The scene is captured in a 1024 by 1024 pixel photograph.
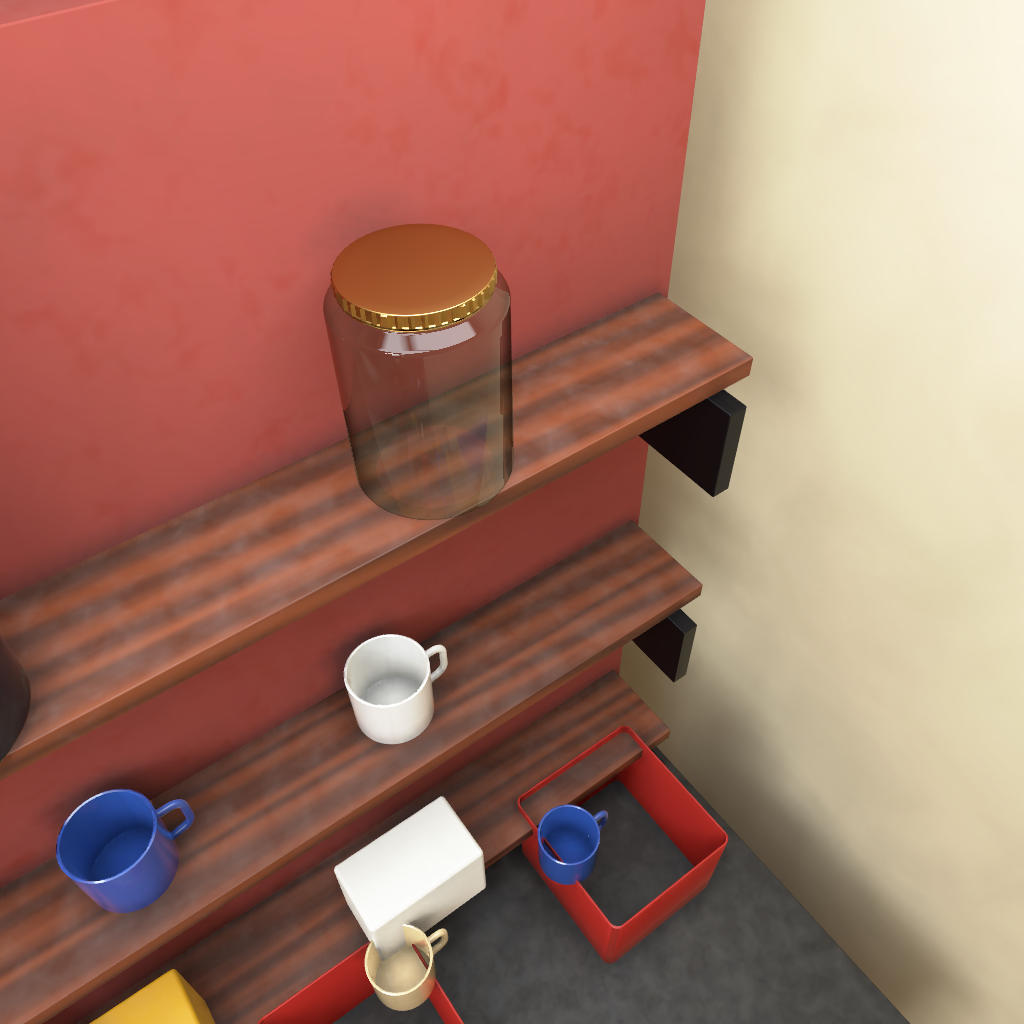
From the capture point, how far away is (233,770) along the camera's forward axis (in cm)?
131.7

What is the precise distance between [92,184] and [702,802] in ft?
5.565

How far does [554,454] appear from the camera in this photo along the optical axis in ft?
3.496

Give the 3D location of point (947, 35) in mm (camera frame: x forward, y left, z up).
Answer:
(1068, -501, 549)

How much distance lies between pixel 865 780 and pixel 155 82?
5.751ft

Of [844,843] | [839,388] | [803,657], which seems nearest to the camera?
[839,388]

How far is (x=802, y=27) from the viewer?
1.219 m

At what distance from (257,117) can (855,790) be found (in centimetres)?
172.1

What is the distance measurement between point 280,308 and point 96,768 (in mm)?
658

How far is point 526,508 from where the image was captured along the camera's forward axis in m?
1.408

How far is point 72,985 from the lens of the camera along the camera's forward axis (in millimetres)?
1129

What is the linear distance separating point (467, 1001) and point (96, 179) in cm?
155.9

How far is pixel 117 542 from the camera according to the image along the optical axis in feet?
3.220

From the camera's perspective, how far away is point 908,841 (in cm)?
184.6

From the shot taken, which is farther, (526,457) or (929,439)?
(929,439)

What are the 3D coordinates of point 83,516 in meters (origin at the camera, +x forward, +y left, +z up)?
(0.936, 0.432, -0.005)

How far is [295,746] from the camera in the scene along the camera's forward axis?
134.0 cm

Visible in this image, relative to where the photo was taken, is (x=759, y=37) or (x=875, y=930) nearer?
(x=759, y=37)

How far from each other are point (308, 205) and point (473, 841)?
110.3 centimetres

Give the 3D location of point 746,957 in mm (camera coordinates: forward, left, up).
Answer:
(1776, -449, -853)

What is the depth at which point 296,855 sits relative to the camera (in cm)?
125.4

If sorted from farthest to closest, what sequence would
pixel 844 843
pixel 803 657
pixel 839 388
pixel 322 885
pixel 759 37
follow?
pixel 844 843
pixel 803 657
pixel 322 885
pixel 839 388
pixel 759 37

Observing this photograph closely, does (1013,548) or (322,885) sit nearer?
(1013,548)
